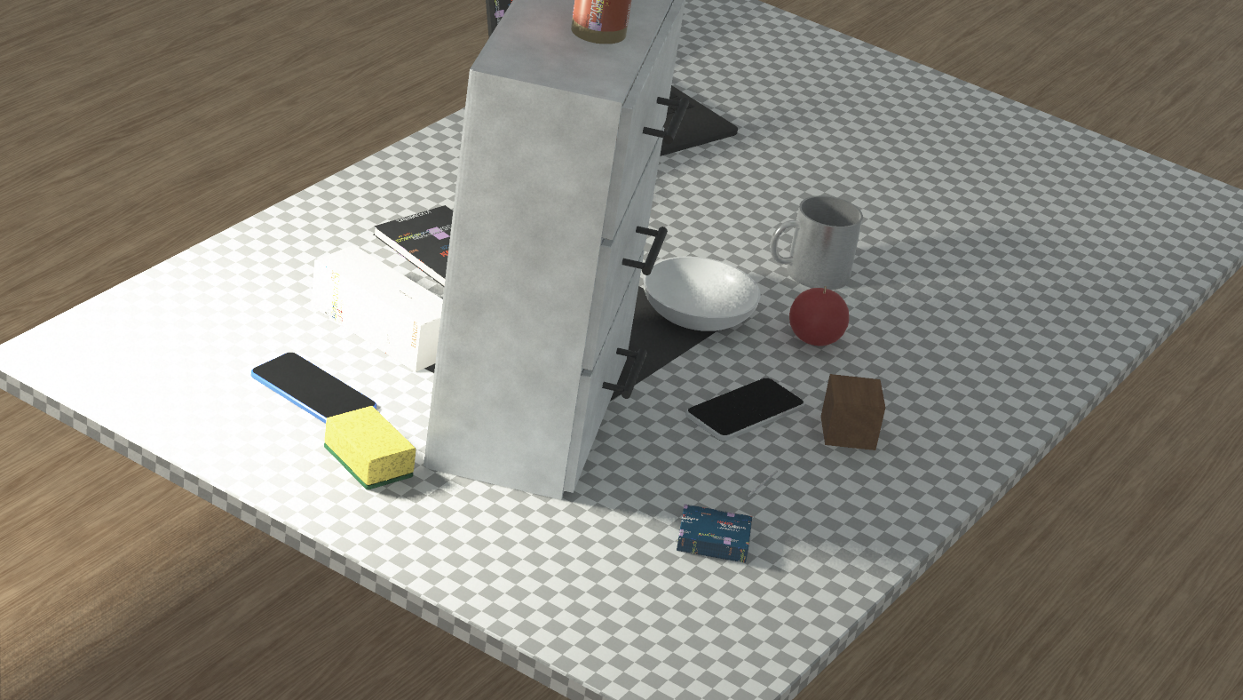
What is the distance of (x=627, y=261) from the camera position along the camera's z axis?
287.4cm

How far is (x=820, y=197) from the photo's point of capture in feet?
11.24

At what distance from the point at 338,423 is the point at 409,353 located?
0.688 feet

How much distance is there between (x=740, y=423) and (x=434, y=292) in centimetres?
45.6

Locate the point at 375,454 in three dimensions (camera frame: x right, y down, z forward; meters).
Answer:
(-0.280, 0.118, 2.865)

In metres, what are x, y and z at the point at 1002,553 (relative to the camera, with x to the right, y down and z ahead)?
(0.614, 0.328, 4.064)

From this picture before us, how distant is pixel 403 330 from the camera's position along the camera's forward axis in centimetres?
308.4

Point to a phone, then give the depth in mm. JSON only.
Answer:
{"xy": [745, 409], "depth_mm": 3114}

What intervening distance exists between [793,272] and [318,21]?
88.17 inches

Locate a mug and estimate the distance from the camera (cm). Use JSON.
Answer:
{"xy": [821, 242], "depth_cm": 337.0}

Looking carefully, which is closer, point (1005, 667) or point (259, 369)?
point (259, 369)

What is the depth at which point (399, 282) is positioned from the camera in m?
3.14

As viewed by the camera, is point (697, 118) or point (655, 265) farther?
point (697, 118)

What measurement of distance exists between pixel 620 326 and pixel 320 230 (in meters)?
0.55

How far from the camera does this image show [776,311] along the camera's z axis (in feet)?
10.97

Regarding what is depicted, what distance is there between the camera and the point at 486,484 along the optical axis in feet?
9.57

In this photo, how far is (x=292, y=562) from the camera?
3.79m

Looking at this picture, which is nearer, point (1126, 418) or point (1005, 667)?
point (1005, 667)

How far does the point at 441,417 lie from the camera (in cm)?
288.6
